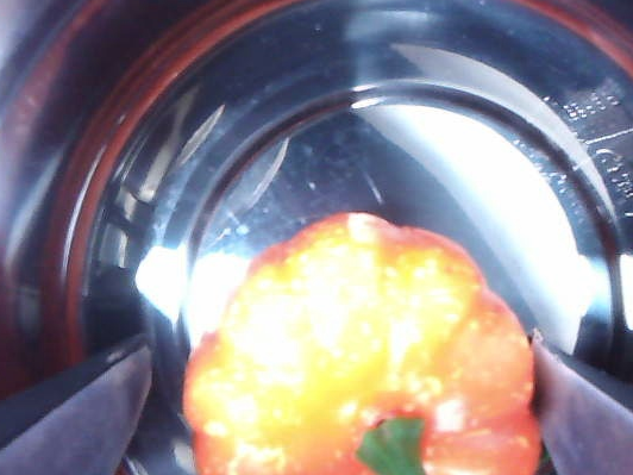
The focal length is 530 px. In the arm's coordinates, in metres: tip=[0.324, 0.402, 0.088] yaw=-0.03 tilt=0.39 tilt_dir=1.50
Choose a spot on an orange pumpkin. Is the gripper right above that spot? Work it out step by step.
Orange pumpkin: pixel (355, 367)
Going straight down, the gripper lands at: (338, 349)
Error right in the image ≈ 0.002 m
Error up in the image ≈ 0.003 m
Image right, in the arm's axes = (cos(yaw), sin(yaw)) = (cos(-0.03), sin(-0.03)) = (1.000, -0.030)
Image up, in the arm's axes = (-sin(yaw), cos(yaw)) = (0.030, 1.000)
Move = error right · image right + error up · image up = 0.002 · (1.000, -0.030) + 0.003 · (0.030, 1.000) = (0.002, 0.003) m
Target = tip + move = (0.324, 0.402) + (0.002, 0.003) = (0.326, 0.405) m
Distance to move = √(0.002² + 0.003²) = 0.004 m
Lined up (within 0.02 m)? 0.004 < 0.02, so yes
